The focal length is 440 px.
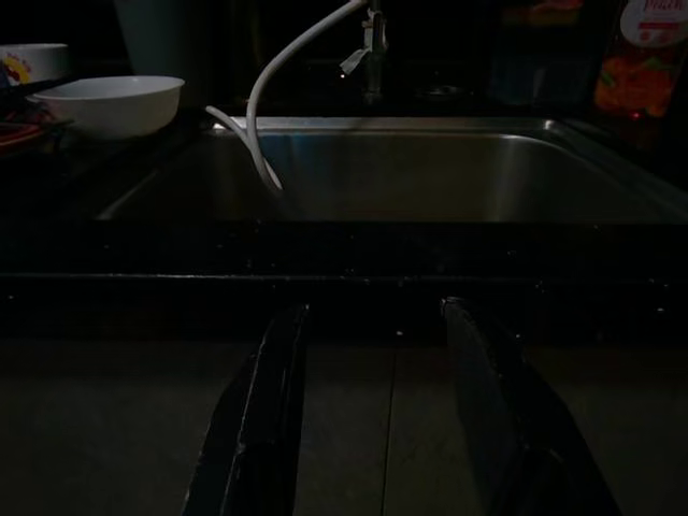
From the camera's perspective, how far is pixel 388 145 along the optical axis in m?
0.698

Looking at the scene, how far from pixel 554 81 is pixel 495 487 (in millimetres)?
757

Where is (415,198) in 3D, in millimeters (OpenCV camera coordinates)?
(121, -78, 734)

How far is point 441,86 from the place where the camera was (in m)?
0.747

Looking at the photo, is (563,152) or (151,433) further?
(563,152)

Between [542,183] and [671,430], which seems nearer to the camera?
[671,430]

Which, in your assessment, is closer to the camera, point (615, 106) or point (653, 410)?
point (653, 410)

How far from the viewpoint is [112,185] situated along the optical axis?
450 mm

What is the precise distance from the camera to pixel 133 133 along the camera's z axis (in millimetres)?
513

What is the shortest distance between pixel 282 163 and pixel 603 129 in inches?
18.06

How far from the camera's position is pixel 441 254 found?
27.1 centimetres

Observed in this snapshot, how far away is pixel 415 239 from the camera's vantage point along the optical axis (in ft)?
0.942

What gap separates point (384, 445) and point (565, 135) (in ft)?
1.721

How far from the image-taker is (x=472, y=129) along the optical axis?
0.698 m

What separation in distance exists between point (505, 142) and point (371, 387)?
50.5cm

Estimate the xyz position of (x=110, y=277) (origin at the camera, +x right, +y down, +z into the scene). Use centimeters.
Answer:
(-13.3, 1.9, 25.4)

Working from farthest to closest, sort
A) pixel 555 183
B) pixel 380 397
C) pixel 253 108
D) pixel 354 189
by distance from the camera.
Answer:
pixel 354 189, pixel 555 183, pixel 253 108, pixel 380 397

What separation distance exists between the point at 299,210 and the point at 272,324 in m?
0.650

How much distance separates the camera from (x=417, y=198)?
73.4 centimetres

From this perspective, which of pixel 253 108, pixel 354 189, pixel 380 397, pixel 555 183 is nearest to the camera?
pixel 380 397

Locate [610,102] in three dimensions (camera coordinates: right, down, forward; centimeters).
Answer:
(38.2, -20.2, 63.0)

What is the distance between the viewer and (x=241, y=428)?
0.224ft
